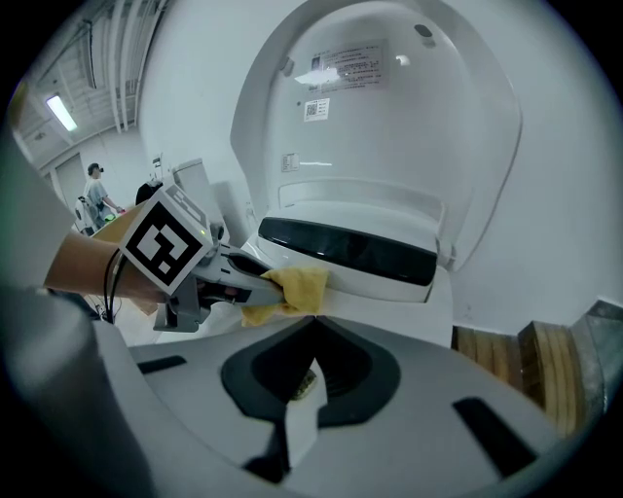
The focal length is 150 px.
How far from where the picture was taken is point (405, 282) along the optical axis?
154 millimetres

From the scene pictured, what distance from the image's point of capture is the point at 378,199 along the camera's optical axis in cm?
22.8

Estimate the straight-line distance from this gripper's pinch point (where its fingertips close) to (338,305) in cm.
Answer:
9.0

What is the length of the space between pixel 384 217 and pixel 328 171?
12.3 cm

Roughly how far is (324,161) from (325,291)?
0.215m

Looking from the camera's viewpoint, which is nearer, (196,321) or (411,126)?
(196,321)

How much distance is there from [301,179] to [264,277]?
199 mm

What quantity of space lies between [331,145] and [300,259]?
197mm

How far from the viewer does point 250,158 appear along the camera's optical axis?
275 mm

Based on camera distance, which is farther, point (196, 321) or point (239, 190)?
point (239, 190)

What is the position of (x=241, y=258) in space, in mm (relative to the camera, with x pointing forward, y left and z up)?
(197, 105, -17)

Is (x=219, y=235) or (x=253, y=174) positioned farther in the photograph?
(x=253, y=174)

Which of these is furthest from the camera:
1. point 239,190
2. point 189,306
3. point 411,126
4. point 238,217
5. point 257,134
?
point 238,217

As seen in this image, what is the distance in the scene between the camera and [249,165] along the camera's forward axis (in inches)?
11.00

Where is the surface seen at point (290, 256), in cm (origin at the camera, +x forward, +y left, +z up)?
(23.3, 4.0, -1.6)

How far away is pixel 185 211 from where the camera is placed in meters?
0.097

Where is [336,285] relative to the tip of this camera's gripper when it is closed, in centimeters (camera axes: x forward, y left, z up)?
(8.9, -3.6, 0.0)

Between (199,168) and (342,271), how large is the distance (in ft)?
2.335

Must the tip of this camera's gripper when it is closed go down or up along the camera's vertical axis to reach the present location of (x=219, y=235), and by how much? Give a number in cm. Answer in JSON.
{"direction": "up", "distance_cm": 6.6}

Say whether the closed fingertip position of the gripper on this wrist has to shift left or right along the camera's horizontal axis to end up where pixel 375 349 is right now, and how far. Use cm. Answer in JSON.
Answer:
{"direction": "right", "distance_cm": 3.6}

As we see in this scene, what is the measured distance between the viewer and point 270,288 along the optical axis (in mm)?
172

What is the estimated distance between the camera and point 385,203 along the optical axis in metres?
0.223

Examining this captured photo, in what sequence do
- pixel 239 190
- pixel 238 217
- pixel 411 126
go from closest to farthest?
pixel 411 126 → pixel 239 190 → pixel 238 217

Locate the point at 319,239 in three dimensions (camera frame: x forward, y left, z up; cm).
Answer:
(21.1, -0.6, 0.9)

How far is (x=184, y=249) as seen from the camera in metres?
0.093

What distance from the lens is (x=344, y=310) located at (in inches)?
7.00

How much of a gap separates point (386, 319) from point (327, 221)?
0.158 m
